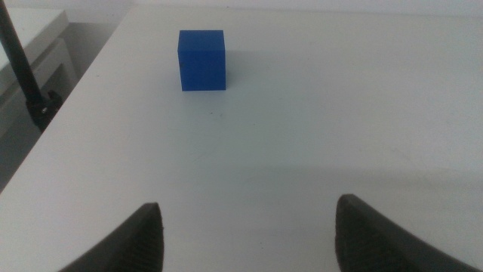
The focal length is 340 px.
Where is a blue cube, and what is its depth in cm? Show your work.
Pixel: (200, 42)
Opposite edges: (201, 30), (201, 90)
Apparent size = 90 - 30 = 60 px
Actual size ≈ 6.9 cm
Depth = focal length × actual size / apparent size = 340 × 6.9 / 60 = 39.1 cm
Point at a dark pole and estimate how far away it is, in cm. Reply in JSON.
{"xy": [42, 106], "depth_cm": 45.7}
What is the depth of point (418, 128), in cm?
34.4
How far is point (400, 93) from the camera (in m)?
0.393
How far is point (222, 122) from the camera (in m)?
0.350
